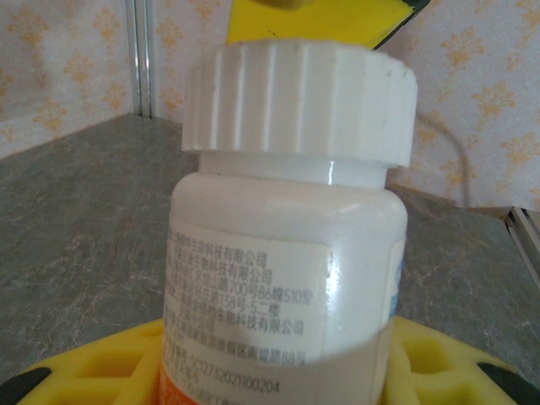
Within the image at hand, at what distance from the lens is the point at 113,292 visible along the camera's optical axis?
30.0cm

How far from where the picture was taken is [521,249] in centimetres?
46.2

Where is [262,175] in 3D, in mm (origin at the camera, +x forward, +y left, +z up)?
(52, 0, 4)

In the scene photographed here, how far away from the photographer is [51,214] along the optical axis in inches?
14.86

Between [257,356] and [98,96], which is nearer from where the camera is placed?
[257,356]

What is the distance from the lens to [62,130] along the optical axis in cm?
54.9

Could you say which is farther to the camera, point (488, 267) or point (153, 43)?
point (153, 43)

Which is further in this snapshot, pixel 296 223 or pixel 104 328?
pixel 104 328

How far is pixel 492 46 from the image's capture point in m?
0.470

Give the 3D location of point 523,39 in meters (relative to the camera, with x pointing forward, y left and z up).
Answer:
(0.455, -0.356, 0.226)

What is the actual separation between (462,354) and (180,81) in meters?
0.694

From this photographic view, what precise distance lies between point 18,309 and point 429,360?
319mm

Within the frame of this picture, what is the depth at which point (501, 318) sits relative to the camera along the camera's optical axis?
339 millimetres

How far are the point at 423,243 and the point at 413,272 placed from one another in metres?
0.069

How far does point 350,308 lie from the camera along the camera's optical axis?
5.2 centimetres

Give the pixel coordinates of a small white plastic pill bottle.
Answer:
(283,279)

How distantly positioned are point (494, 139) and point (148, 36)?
0.636m

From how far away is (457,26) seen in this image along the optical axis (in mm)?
472
